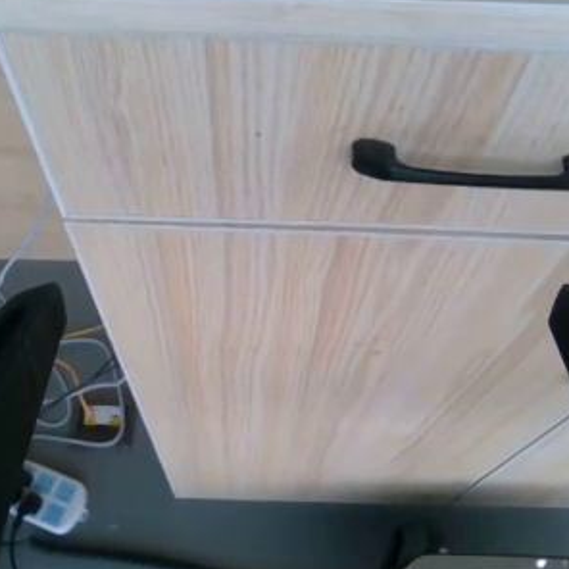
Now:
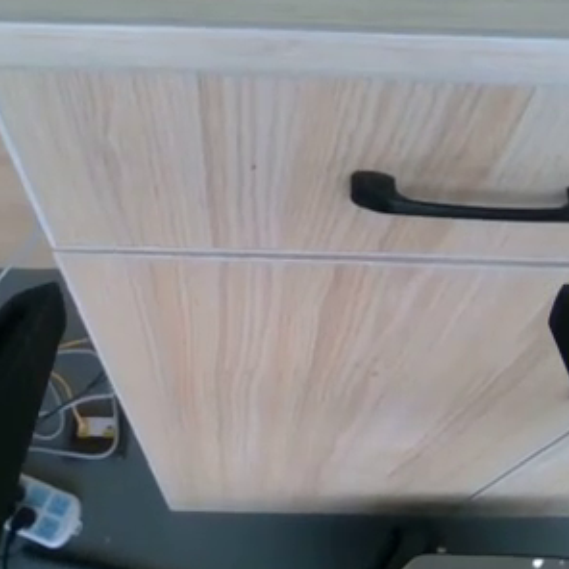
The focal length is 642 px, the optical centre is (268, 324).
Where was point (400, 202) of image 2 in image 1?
[401, 169]
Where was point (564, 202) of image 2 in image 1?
[559, 171]
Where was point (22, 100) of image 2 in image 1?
[37, 65]
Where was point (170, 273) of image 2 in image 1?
[177, 245]
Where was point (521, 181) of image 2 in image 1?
[518, 150]
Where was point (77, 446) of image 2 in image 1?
[84, 434]
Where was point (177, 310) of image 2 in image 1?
[184, 283]
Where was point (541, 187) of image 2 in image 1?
[537, 156]
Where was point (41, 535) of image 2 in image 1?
[47, 521]
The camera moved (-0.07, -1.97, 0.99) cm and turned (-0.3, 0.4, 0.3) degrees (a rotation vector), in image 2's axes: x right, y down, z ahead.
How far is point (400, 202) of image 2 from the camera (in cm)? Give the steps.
In image 1: (401, 169)
Lens distortion: small
Without the rotation = (401, 169) rotated by (0.3, -0.4, -0.3) degrees = (396, 165)
Parallax in y = 165 − 202 = -37 px
Pixels from centre = 165 − 324 = -159 px
Depth = (focal length × move down − pixels from centre × move ahead) / parallax = (642 × (-1.97) − (-159) × 0.99) / (-37) = (-1264.74 − (-157.41)) / (-37) = -1107.33 / (-37) = 29.9 cm
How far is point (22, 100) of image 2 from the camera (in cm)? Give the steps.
In image 1: (37, 65)
Lens distortion: small
Without the rotation = (37, 65) rotated by (0.3, -0.4, -0.3) degrees = (30, 62)
Parallax in y = 62 − 100 = -38 px
Pixels from centre = 62 − 324 = -262 px
Depth = (focal length × move down − pixels from centre × move ahead) / parallax = (642 × (-1.97) − (-262) × 0.99) / (-38) = (-1264.74 − (-259.38)) / (-38) = -1005.36 / (-38) = 26.5 cm
